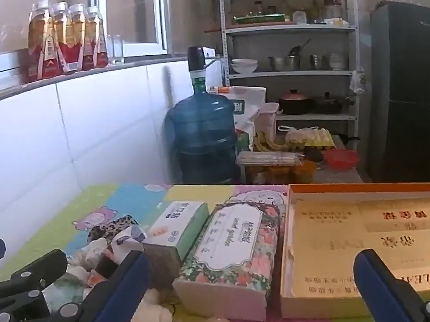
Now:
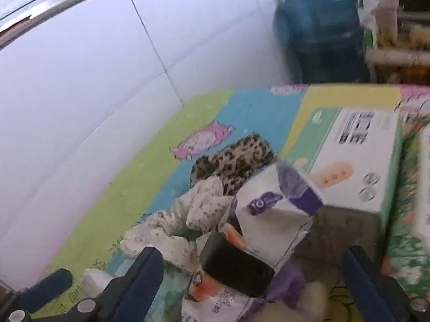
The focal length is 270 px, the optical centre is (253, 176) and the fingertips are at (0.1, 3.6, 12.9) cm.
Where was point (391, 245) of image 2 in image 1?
[184, 262]
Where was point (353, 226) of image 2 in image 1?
[166, 255]
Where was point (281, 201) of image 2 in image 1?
[129, 238]
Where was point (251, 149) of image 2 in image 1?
[125, 224]
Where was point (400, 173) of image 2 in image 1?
[200, 232]
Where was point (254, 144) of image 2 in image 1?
[127, 221]
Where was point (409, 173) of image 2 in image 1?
[202, 232]
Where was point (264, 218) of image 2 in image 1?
[123, 246]
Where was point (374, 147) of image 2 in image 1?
[181, 219]
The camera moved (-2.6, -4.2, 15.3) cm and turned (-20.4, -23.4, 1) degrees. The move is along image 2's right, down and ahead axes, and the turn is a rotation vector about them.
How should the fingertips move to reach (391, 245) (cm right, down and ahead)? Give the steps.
Match in image 1: (184, 262)
Lens distortion: too large to triangulate
Depth by eye ≈ 11.0 cm
Right of the camera ≈ 6.3 cm
Down from the camera ≈ 3.1 cm
Offset = (right, down, depth) - fingertips = (6.3, 3.1, 11.0) - (0.1, 3.6, 12.9) = (6.2, -0.5, -1.9) cm
Between the fingers? no
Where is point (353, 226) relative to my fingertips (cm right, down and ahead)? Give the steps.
Match in image 1: (166, 255)
Lens distortion: too large to triangulate
Depth by eye ≈ 12.7 cm
Right of the camera ≈ 5.0 cm
Down from the camera ≈ 2.5 cm
Offset = (right, down, depth) - fingertips = (5.0, 2.5, 12.7) - (0.1, 3.6, 12.9) = (4.9, -1.1, -0.2) cm
Between the fingers? maybe
